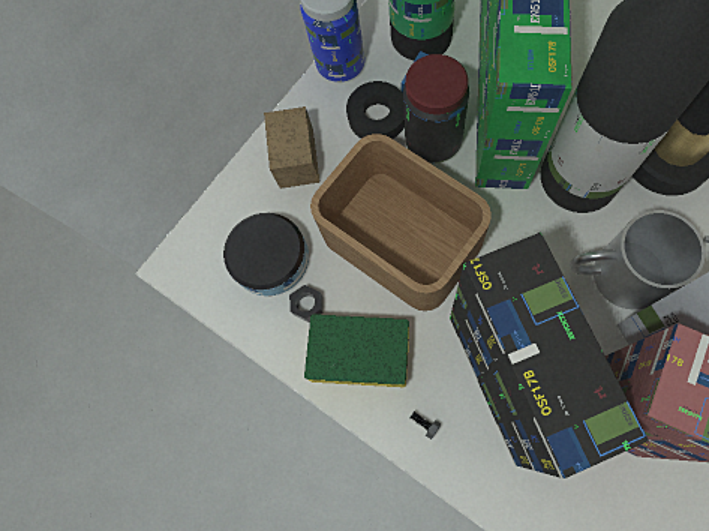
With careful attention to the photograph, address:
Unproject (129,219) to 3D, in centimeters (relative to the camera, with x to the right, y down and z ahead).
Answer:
(-36.1, -7.4, 95.8)

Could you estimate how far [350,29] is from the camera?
2.005 ft

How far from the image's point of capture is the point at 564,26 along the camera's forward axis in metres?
0.461

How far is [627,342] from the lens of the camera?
22.37 inches

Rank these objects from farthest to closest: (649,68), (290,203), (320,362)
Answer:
(290,203)
(320,362)
(649,68)

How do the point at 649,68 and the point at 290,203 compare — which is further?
the point at 290,203

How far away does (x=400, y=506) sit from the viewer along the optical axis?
125.6cm

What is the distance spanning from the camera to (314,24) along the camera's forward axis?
0.600 m

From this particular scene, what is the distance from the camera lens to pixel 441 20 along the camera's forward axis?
2.068 feet

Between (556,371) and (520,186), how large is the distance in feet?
0.970

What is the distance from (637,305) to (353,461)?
2.909 feet

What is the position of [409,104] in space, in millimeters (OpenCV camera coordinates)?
(55, -159, 563)

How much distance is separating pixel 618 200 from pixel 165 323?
113.5cm

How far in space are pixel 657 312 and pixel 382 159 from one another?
12.25 inches

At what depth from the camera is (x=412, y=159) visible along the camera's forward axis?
0.567 meters

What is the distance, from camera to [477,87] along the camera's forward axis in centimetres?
67.3

